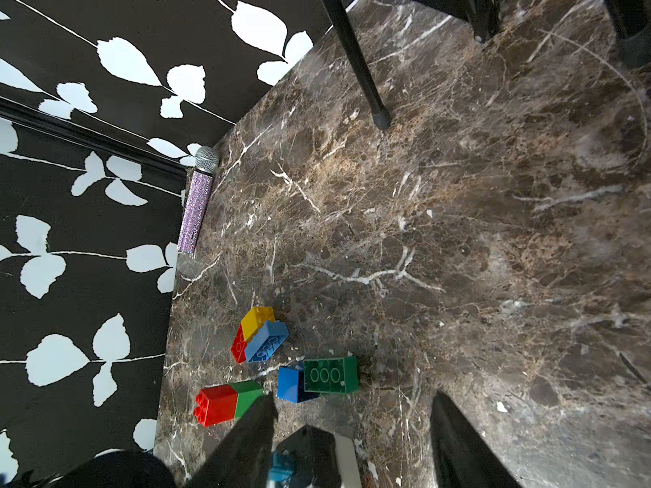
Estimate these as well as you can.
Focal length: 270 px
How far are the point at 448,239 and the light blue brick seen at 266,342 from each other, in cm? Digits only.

26.8

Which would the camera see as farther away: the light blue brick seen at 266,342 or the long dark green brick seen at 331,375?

light blue brick

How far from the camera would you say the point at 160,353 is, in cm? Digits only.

78.0

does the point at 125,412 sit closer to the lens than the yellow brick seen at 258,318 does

no

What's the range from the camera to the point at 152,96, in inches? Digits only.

25.0

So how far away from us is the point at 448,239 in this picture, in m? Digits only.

0.240

